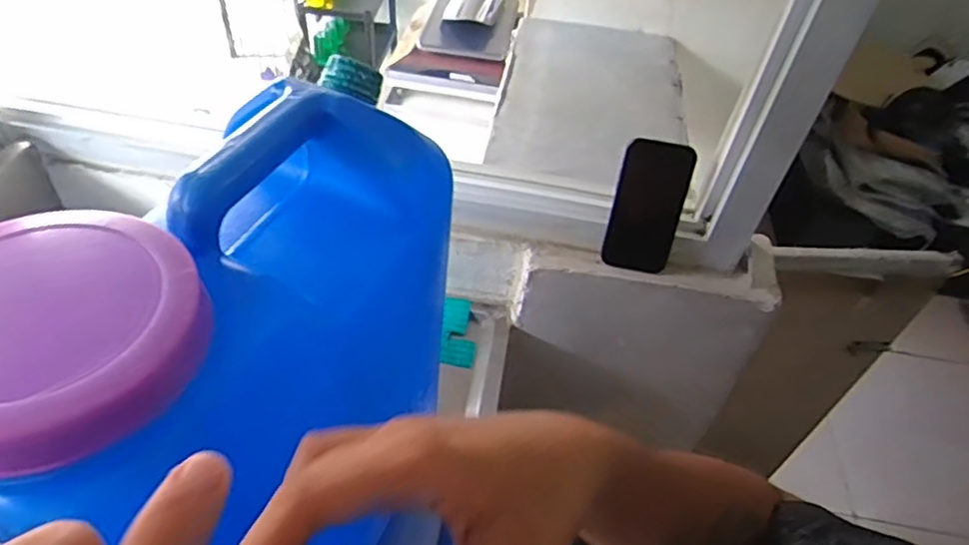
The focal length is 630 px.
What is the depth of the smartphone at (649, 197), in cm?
69.9
